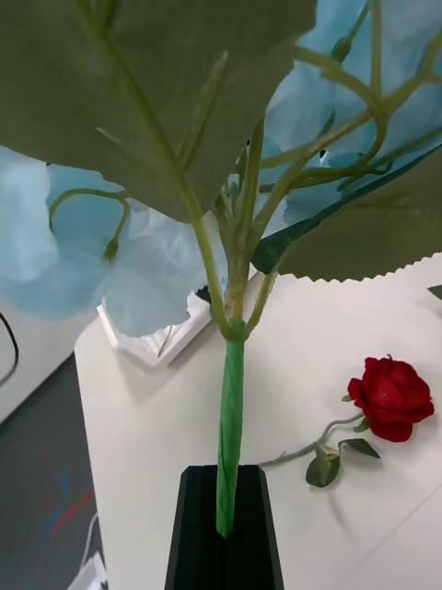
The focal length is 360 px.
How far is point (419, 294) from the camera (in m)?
0.509
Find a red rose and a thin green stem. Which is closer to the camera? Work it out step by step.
Red rose: at (390, 398), depth ≈ 39.1 cm
Thin green stem: at (331, 427), depth ≈ 47.0 cm
Depths: 39.1 < 47.0
Closer to the camera: red rose
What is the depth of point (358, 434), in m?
0.444
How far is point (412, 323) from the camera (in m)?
0.489
